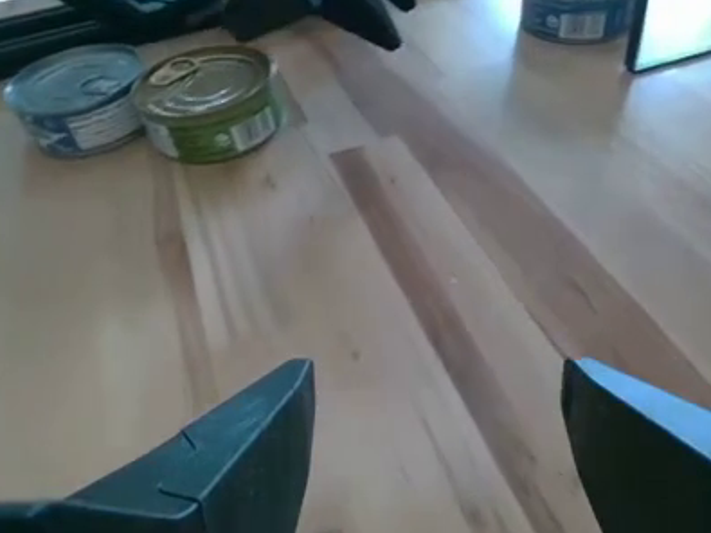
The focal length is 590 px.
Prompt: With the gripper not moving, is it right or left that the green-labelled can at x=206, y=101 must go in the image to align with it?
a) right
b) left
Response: a) right

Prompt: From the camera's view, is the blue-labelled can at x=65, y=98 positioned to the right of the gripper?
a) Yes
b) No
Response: b) No

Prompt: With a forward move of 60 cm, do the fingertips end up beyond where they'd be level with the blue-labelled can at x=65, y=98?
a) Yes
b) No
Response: a) Yes

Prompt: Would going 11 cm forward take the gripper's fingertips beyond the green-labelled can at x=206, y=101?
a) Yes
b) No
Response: b) No

